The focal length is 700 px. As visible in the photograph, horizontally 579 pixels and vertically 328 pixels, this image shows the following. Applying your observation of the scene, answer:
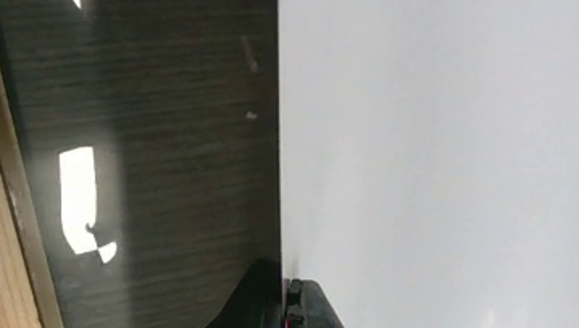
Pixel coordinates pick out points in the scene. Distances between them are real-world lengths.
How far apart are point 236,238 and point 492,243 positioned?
0.09 metres

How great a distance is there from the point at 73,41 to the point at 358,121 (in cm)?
7.8

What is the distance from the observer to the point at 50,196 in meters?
0.18

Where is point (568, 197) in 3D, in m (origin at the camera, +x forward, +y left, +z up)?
(0.244, -0.099, -0.012)

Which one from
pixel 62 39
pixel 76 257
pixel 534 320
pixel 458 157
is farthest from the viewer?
pixel 534 320

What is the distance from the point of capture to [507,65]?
0.21 meters

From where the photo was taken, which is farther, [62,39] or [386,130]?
[386,130]

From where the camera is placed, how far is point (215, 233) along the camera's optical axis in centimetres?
20.9

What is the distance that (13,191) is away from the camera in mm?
179

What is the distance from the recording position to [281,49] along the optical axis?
18.1cm

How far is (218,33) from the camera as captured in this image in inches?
7.28

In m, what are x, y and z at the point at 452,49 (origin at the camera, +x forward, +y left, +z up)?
(0.200, -0.047, 0.032)

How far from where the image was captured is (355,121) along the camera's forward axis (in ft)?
0.65

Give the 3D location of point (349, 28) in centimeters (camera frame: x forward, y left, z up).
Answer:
(18.5, -1.6, 3.5)

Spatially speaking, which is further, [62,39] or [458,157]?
[458,157]

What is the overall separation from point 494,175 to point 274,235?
7.4 cm

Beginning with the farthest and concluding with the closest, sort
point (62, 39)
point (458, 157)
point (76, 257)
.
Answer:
point (458, 157), point (76, 257), point (62, 39)

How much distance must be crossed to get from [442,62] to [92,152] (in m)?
0.10

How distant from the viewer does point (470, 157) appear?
0.22 meters

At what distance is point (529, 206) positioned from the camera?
238 mm

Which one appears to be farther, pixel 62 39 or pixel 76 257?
pixel 76 257

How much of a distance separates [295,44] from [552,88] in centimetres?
9.0

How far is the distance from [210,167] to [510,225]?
10.8 centimetres
